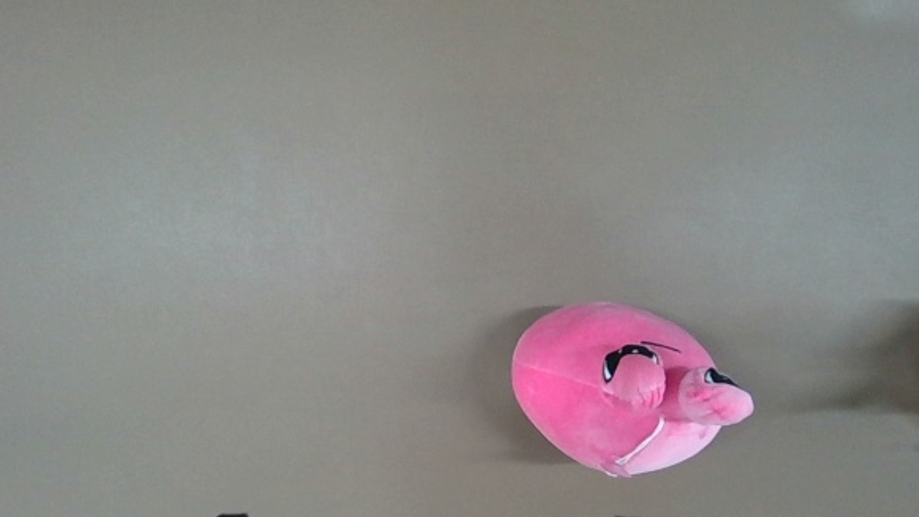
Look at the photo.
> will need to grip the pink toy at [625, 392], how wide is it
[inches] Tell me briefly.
Probably around 6.8 inches.
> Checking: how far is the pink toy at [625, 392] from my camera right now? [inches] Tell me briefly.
Its depth is about 17.4 inches.
